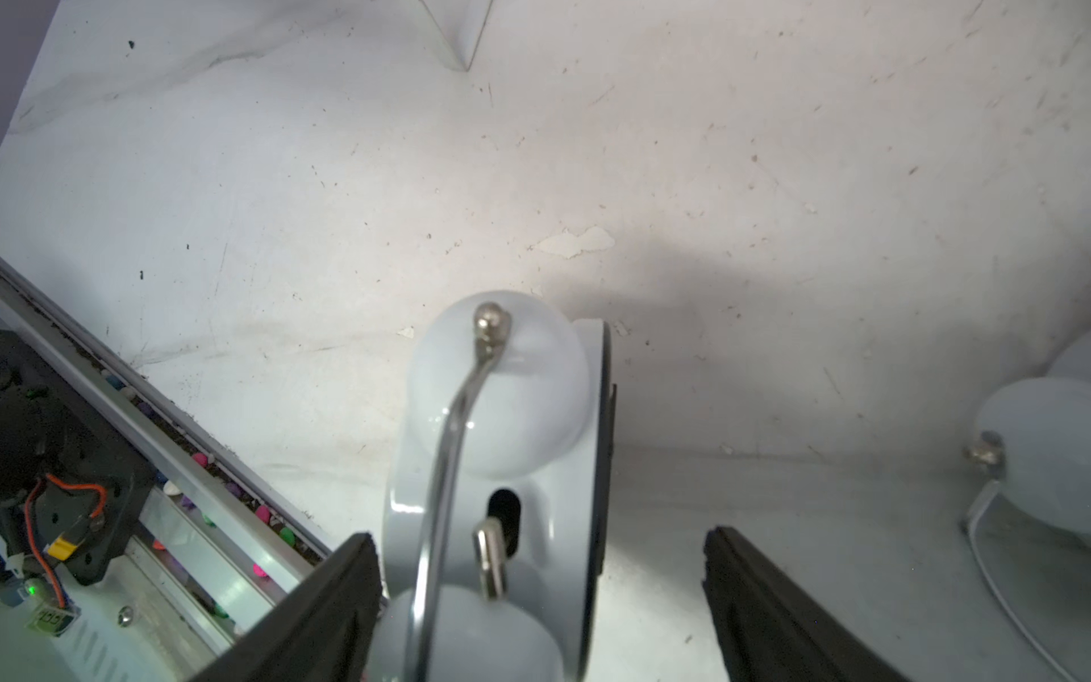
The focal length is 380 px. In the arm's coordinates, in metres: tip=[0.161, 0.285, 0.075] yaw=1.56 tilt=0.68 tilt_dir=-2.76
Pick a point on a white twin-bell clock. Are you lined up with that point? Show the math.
White twin-bell clock: at (501, 384)
Spot straight below the gripper: (541, 551)
Gap right in the picture ≈ 0.004 m
Gap up in the picture ≈ 0.038 m
Picture right, in the arm's axes = (cos(yaw), sin(yaw)) = (cos(1.56), sin(1.56)) = (0.011, 1.000)
Picture up, in the arm's axes = (-sin(yaw), cos(yaw)) = (-1.000, 0.011)
Move = gap right * picture right + gap up * picture up = 0.004 * (0.011, 1.000) + 0.038 * (-1.000, 0.011) = (-0.038, 0.004) m
Target = tip + move = (0.161, 0.285) + (-0.038, 0.004) = (0.123, 0.289) m
Length of the move = sqrt((-0.038)^2 + 0.004^2) = 0.038 m
Lined up (within 0.02 m)? 0.038 >= 0.02, so no
